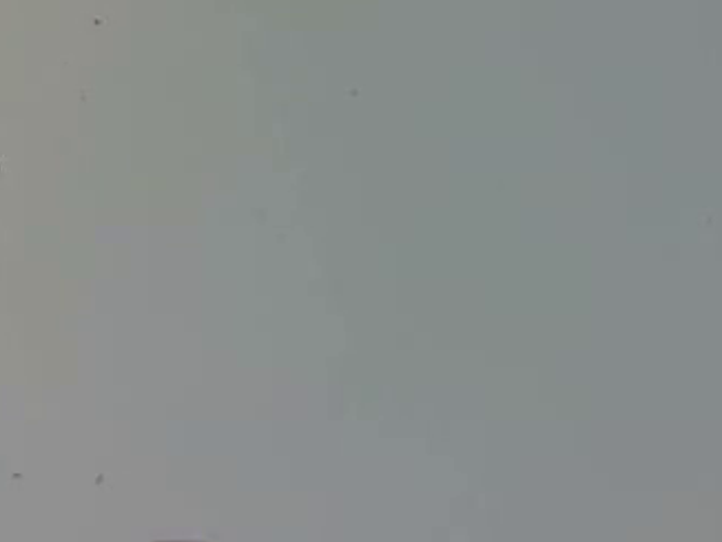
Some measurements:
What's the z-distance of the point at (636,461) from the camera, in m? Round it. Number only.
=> 0.46
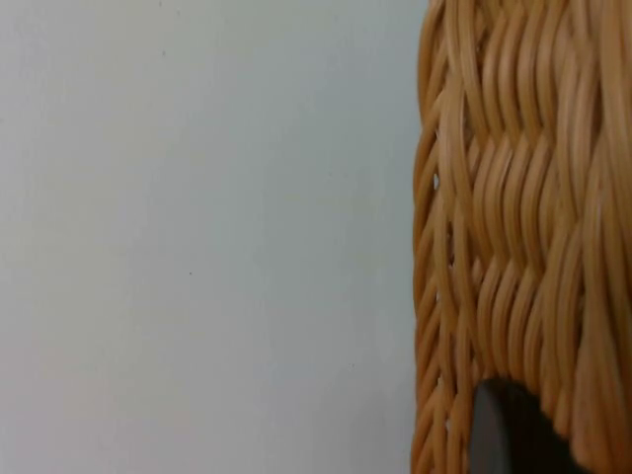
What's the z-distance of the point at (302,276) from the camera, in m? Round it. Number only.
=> 0.25
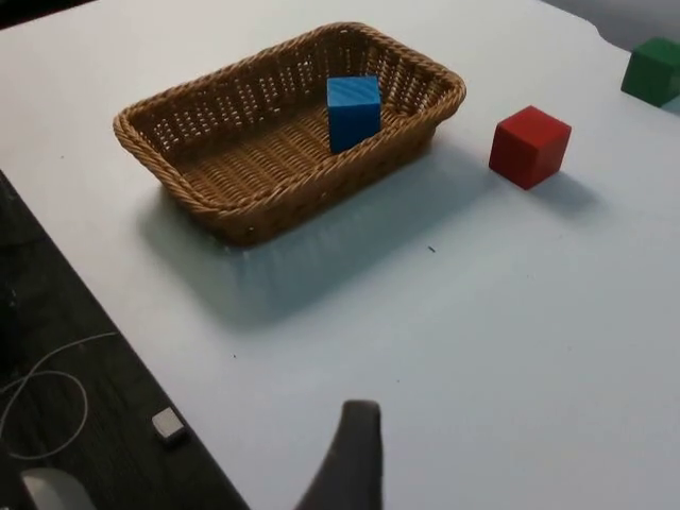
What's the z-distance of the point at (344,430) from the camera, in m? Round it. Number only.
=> 0.10
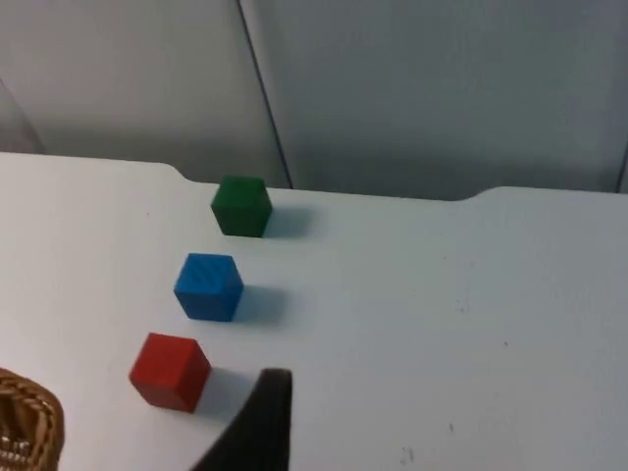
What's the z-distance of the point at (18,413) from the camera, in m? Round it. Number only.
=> 0.50
